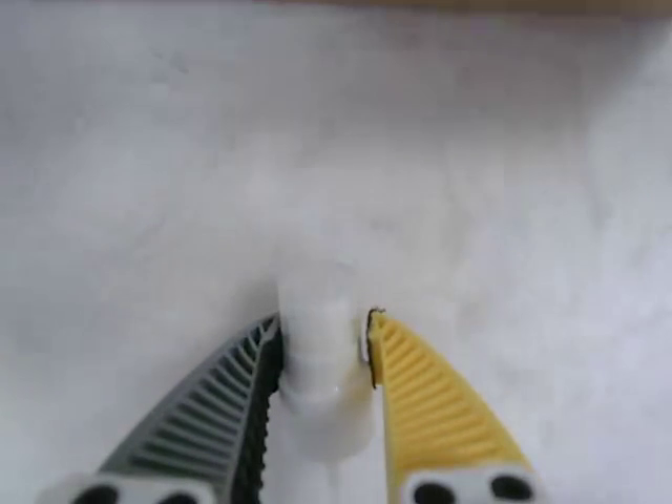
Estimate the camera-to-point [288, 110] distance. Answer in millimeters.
127 mm
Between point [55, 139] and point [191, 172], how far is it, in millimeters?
35 mm
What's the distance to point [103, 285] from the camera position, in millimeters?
133 mm
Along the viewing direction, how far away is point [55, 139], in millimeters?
124 mm
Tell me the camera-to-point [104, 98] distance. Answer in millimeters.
122 mm
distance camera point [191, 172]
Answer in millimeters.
128 mm
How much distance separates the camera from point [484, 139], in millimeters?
135 mm
